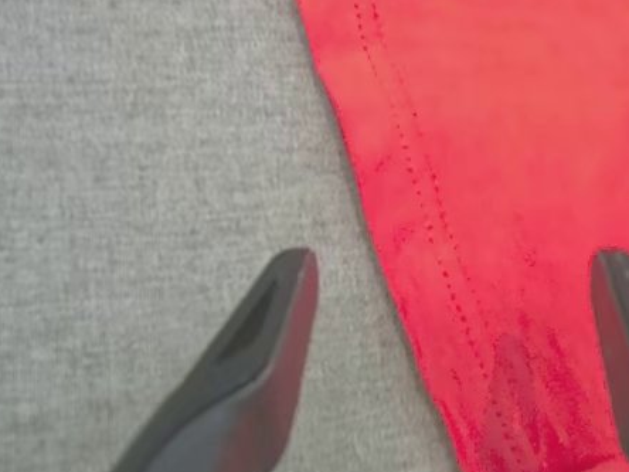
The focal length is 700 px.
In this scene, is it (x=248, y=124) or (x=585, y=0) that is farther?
(x=585, y=0)

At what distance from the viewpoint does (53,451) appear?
0.124 m

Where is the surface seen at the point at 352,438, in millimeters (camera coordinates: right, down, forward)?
(7, 38, 129)

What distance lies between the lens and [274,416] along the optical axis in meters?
0.085

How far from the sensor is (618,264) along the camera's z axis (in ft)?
0.307

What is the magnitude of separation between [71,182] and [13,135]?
14 millimetres

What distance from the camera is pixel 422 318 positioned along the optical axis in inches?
5.34

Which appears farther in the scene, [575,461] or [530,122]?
[530,122]

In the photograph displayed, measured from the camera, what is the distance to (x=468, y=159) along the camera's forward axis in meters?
0.150

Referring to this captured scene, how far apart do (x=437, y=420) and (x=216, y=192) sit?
62 mm

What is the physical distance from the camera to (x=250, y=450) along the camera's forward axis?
0.261ft

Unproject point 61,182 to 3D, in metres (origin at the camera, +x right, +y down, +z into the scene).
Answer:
(-0.047, -0.010, 0.139)

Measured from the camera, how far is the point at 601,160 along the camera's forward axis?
155mm

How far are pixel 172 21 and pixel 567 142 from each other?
0.092m

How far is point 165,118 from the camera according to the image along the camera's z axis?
145 mm

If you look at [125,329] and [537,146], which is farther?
[537,146]

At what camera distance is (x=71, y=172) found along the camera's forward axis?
140 mm

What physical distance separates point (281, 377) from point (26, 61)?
95 mm

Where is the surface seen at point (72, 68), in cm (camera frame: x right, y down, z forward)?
(-4.7, -3.3, 14.7)

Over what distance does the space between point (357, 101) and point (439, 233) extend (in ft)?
0.109
